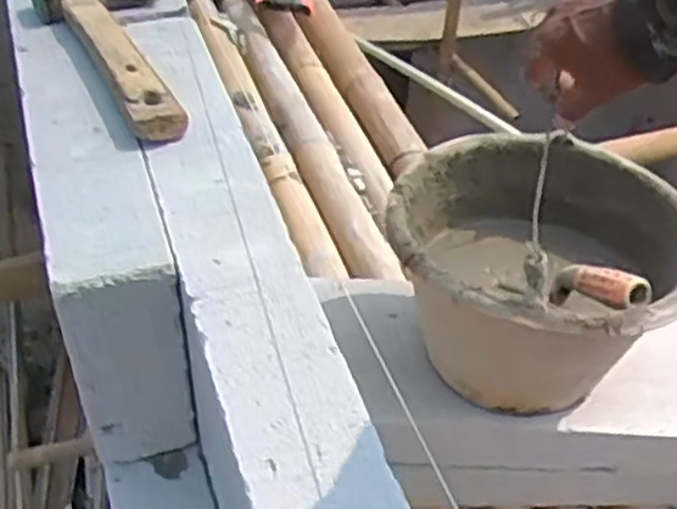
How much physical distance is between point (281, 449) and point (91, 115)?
1.014 ft

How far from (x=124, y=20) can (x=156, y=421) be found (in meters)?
0.34

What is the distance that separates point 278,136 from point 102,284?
909 mm

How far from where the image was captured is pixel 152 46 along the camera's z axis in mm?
670

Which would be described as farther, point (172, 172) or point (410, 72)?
point (410, 72)

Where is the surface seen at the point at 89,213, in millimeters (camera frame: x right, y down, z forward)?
(-161, -26, 540)

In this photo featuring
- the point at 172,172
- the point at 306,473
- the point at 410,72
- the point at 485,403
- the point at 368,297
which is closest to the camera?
the point at 306,473

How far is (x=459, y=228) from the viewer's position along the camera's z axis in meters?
0.89

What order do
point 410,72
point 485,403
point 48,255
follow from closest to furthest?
point 48,255
point 485,403
point 410,72

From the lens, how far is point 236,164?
583 millimetres

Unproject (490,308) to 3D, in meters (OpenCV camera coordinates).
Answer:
(0.126, 0.045, 0.699)

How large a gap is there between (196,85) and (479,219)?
1.193 feet

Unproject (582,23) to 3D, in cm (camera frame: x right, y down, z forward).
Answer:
(16.1, -15.2, 55.4)

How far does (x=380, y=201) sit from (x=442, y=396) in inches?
20.05

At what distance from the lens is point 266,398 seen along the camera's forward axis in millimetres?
450

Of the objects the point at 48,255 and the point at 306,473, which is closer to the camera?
the point at 306,473

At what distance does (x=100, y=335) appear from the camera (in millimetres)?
532

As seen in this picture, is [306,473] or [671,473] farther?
[671,473]

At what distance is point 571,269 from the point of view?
78.2cm

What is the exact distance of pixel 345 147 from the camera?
1.40 meters

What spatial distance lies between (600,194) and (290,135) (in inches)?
25.48

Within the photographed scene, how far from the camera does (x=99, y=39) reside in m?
0.66

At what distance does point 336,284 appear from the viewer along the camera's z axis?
0.96 metres
